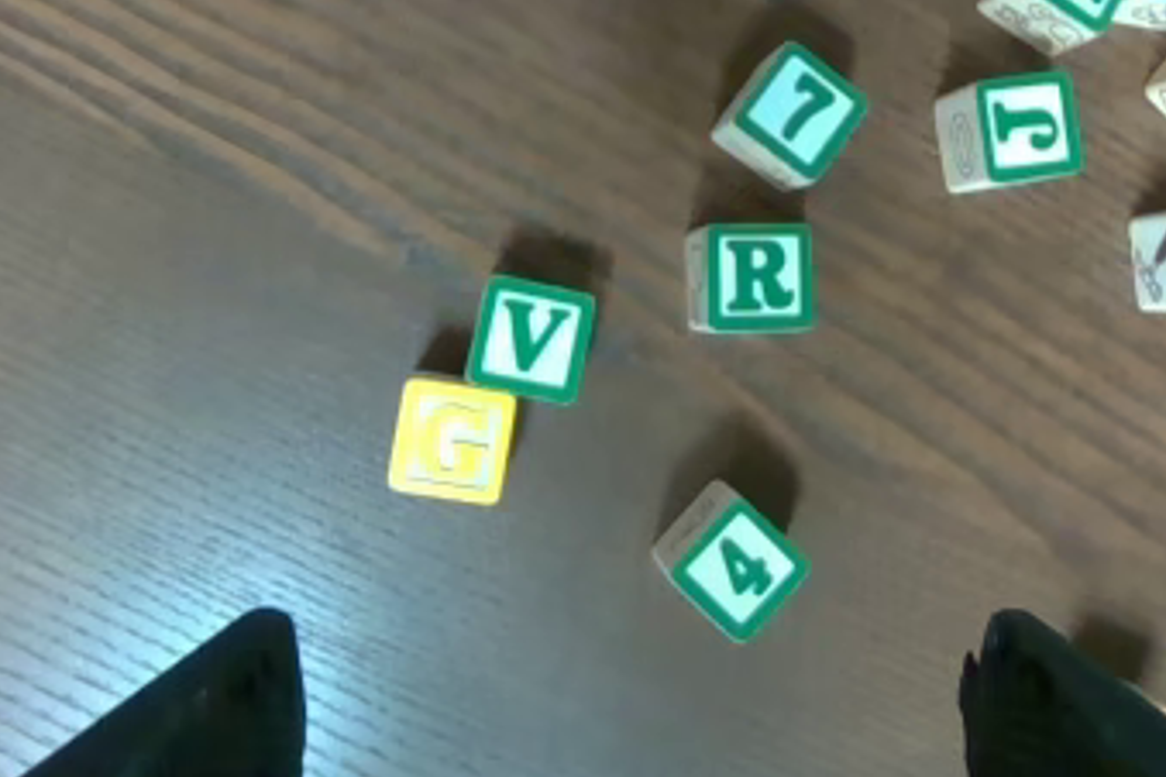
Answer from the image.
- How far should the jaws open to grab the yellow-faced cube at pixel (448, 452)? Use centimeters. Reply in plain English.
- 3.0 centimeters or so.
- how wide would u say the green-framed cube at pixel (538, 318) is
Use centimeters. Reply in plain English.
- Approximately 3.0 centimeters.
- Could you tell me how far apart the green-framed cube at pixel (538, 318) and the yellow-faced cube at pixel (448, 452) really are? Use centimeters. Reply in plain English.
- 4.3 centimeters or so.
